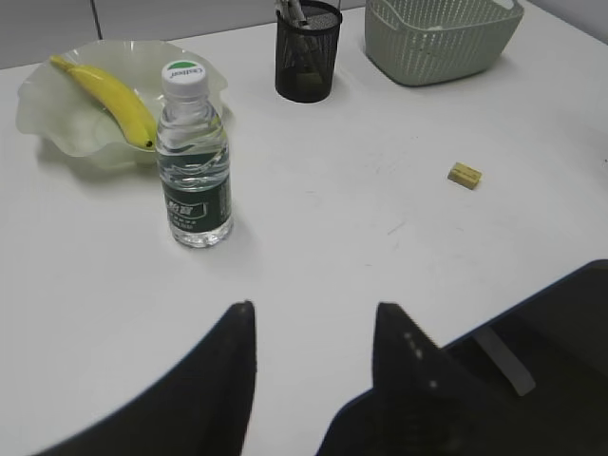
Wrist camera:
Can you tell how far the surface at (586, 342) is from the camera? 1204 mm
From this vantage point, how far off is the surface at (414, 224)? 483 mm
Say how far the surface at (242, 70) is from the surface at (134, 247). 330 mm
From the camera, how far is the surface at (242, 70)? 656 mm
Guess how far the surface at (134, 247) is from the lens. 429 mm
